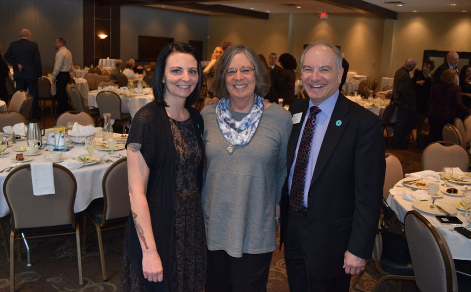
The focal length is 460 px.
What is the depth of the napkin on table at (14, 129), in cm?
451.2
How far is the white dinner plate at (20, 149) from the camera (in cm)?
396.1
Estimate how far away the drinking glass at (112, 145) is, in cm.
404.7
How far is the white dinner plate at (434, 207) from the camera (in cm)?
315.8
